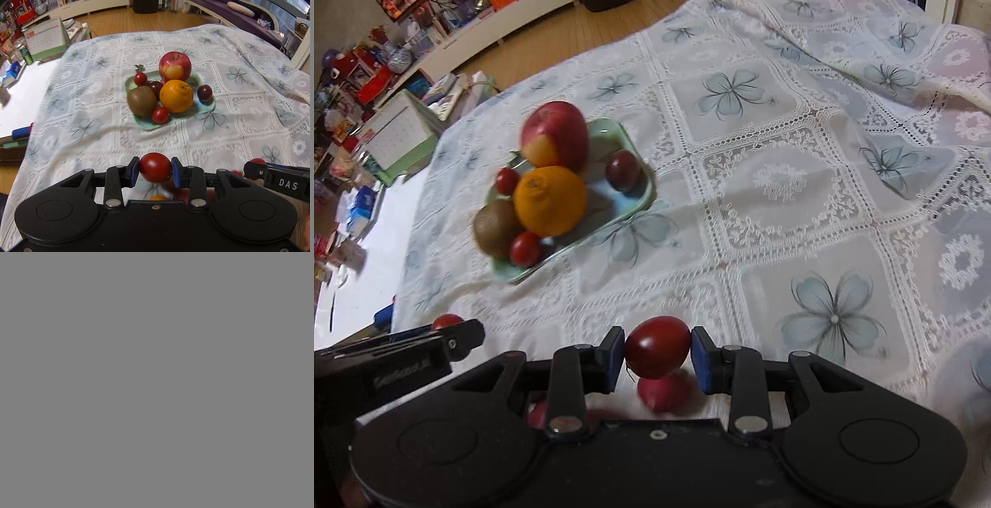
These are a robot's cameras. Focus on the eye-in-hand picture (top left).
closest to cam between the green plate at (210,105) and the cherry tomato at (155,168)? The cherry tomato.
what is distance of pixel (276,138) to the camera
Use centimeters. 27.2 centimeters.
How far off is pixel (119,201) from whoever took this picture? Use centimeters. 6.2 centimeters.
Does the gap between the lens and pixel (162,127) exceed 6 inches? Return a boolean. True
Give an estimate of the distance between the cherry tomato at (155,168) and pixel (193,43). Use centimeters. 50.9 centimeters.
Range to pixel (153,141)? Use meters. 0.277 meters.
